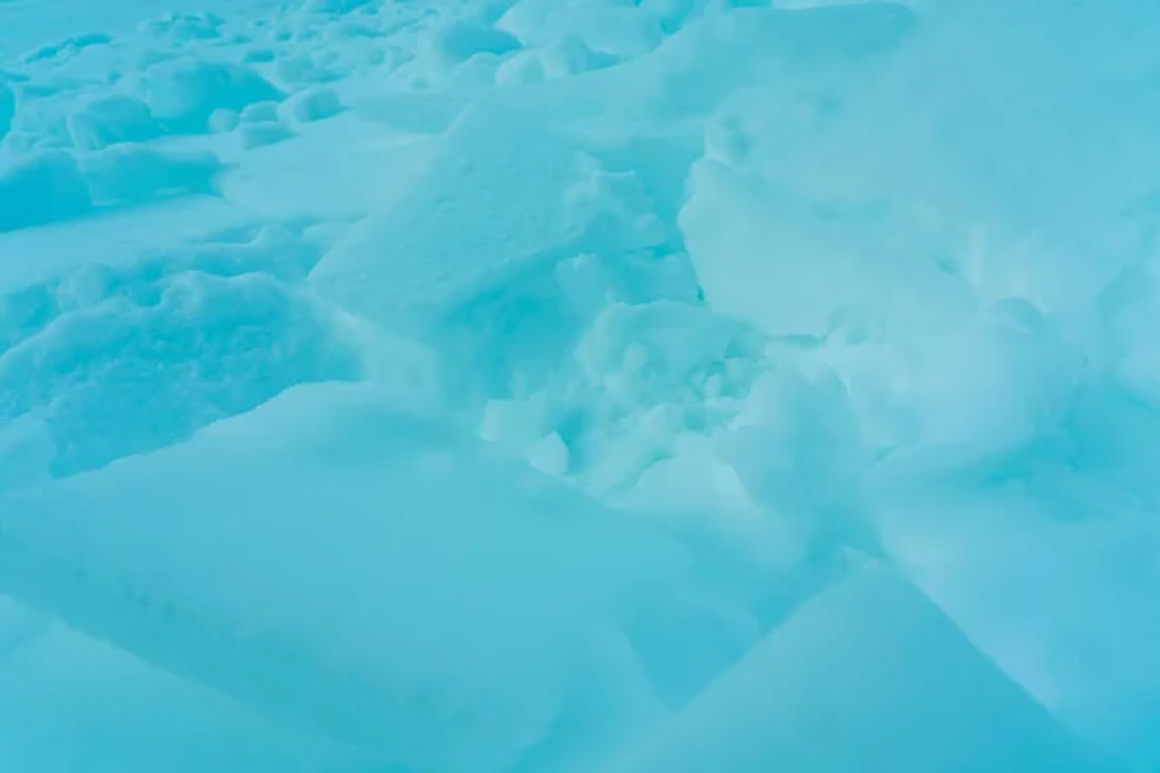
please estimate depth for the snow block seen at x=482, y=219
Answer in feet. Answer in a sentence. -> The camera's distance to the snow block seen at x=482, y=219 comes out to 6.4 ft.
